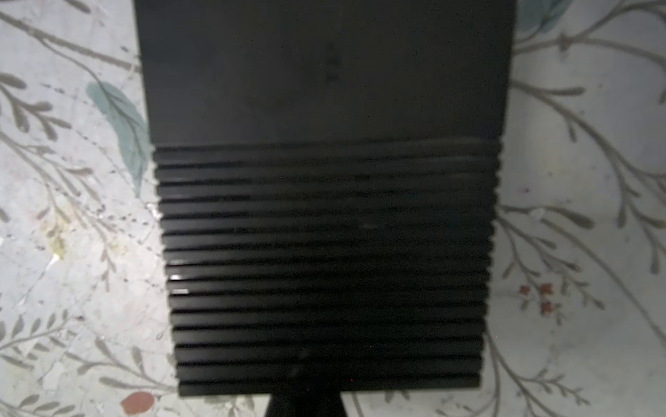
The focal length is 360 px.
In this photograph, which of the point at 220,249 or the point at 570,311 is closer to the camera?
the point at 220,249

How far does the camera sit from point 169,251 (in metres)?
0.071

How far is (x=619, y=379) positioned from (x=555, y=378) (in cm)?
2.0

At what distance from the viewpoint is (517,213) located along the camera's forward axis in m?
0.101

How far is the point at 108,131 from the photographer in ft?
0.280

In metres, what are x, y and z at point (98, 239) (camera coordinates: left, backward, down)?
(0.064, -0.093, 0.008)

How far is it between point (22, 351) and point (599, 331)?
0.171m

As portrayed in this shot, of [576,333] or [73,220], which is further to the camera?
[576,333]

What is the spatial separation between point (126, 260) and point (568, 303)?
12.7 centimetres

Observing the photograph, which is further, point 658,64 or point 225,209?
point 658,64

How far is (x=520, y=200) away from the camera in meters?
0.100

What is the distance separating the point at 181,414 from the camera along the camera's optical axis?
110 millimetres

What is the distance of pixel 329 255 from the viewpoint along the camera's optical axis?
73mm

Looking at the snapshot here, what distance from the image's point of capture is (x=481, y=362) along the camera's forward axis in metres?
0.080

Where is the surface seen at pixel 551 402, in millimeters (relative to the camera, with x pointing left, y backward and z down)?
(-68, -119, 57)

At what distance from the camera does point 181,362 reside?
2.99 inches

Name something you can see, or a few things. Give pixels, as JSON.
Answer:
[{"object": "switch", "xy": [323, 50]}]

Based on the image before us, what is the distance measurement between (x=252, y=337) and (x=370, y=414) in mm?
60
